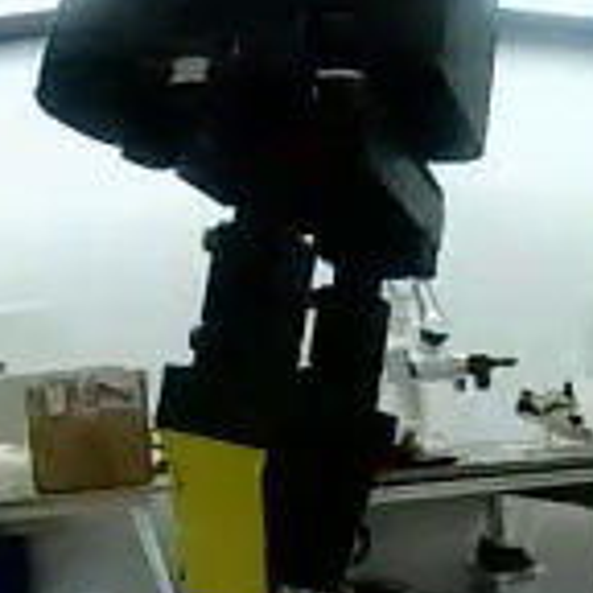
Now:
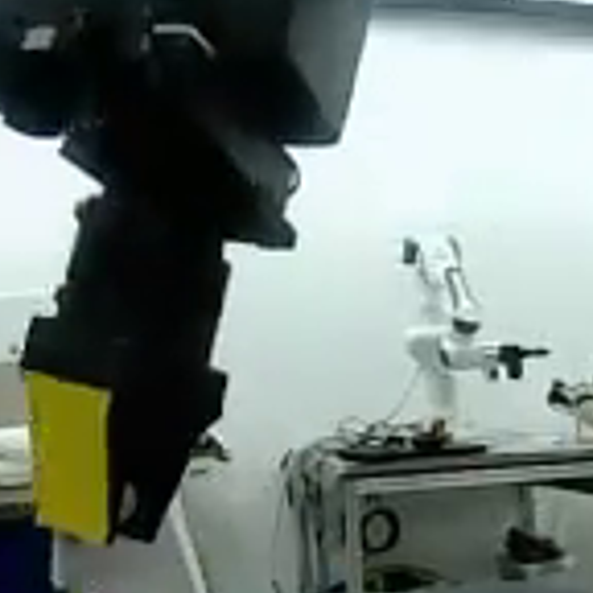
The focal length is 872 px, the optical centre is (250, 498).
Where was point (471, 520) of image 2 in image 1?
[441, 531]
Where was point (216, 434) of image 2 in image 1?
hidden
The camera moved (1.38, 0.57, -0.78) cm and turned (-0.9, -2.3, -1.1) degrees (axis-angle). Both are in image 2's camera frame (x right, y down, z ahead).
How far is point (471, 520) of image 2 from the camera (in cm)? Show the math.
Match in image 1: (441, 531)
Lens distortion: small
With the camera's turn undone = (441, 531) rotated by (0.9, 2.3, 1.1) degrees = (477, 522)
Disparity in x = 477 - 471 = 6 px, too small to triangulate
Depth by eye ≈ 311.2 cm
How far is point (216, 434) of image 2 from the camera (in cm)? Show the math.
Match in image 1: hidden, so can't triangulate
Depth by eye ≈ 306.0 cm
